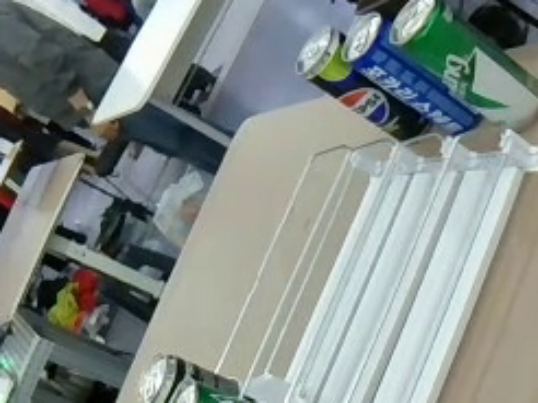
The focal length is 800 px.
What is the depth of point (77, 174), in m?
2.44
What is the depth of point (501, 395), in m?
0.54
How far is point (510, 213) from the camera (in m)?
0.60
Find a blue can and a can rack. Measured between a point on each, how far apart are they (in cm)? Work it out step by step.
Blue can: at (368, 51), depth ≈ 63.8 cm
Can rack: at (427, 200), depth ≈ 69.6 cm
Offset in the image plane ≈ 13.1 cm
Depth offset = 69.6 - 63.8 = 5.8 cm
Distance = sqrt(offset in the image plane^2 + depth offset^2) = sqrt(13.1^2 + 5.8^2) = 14.3 cm
